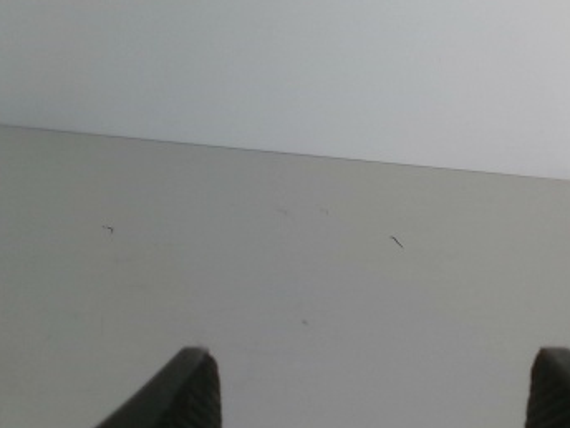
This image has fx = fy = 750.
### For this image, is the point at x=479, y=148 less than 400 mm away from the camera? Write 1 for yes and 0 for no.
0

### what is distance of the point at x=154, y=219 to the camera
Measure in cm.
57.4 cm

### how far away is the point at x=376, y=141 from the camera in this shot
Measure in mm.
651 mm

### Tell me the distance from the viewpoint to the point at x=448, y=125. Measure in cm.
63.2 cm

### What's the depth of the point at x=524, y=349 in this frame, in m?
0.467 m

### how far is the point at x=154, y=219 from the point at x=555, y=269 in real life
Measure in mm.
300 mm

